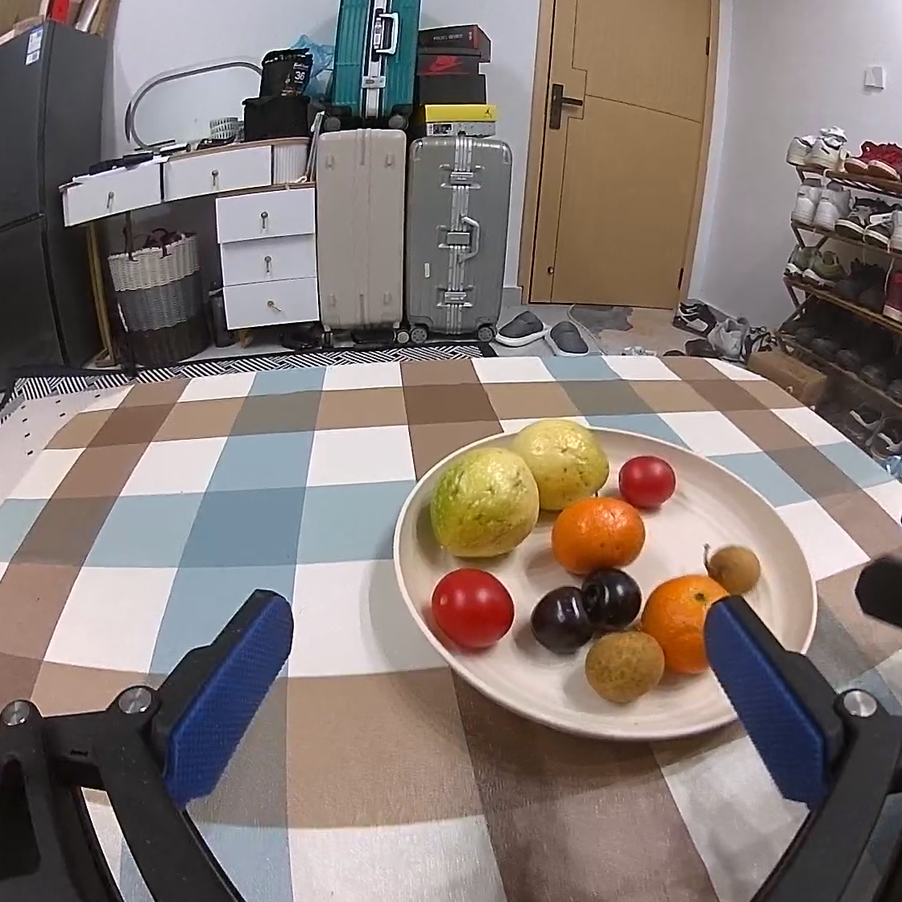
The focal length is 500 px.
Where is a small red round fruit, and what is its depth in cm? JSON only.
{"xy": [647, 479], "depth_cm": 26.1}
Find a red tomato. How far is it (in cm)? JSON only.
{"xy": [473, 610], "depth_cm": 17.3}
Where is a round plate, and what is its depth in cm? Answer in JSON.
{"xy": [714, 508], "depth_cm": 26.6}
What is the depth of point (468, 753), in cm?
15.1
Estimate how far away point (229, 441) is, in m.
0.306
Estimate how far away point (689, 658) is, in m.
0.165
